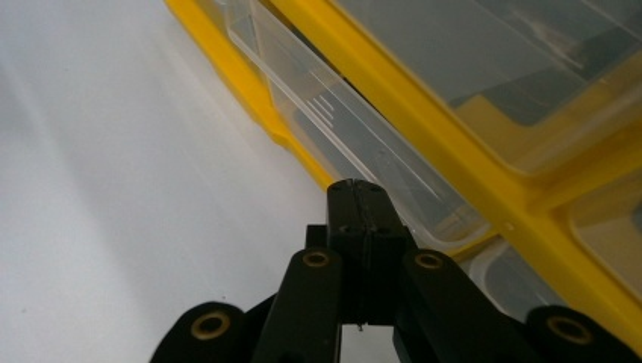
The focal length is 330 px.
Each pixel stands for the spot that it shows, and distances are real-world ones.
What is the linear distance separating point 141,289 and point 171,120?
110mm

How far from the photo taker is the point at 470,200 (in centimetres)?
8.8

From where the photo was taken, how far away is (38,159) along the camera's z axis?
21.3cm

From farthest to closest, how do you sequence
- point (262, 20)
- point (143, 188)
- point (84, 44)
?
point (84, 44), point (143, 188), point (262, 20)

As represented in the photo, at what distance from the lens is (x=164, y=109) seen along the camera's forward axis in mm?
226

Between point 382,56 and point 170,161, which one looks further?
point 170,161

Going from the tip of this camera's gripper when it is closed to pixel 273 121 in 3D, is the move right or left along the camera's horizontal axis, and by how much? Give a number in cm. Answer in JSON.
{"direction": "left", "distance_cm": 3.6}

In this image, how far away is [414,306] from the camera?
6.7 centimetres

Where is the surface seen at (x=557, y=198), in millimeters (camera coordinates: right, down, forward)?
(55, 4, 75)

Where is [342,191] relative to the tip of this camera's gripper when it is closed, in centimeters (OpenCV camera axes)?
(-0.1, -0.5, 0.4)

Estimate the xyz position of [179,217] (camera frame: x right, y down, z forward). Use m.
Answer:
(-0.084, 0.021, 0.197)

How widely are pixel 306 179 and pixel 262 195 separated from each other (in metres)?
0.029

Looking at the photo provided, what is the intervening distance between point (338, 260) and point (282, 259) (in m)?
0.119

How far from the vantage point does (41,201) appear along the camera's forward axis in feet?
0.663

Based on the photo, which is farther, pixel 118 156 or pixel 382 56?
pixel 118 156

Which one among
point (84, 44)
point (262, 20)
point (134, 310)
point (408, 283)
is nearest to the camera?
point (408, 283)

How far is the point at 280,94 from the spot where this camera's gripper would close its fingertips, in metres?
0.082

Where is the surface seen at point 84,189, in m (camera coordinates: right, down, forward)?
(-0.148, 0.005, 0.205)

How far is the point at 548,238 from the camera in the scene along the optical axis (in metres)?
0.076

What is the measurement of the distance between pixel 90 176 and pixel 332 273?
205mm

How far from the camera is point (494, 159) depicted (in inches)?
3.22

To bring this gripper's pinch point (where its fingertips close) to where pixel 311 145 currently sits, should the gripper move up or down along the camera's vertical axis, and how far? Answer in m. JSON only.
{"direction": "up", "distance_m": 0.028}

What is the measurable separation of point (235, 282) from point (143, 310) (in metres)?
0.052

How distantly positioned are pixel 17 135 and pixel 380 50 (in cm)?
25.5

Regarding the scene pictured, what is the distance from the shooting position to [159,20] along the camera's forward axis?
0.257 meters

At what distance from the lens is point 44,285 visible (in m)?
0.184

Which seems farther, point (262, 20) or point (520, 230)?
point (262, 20)
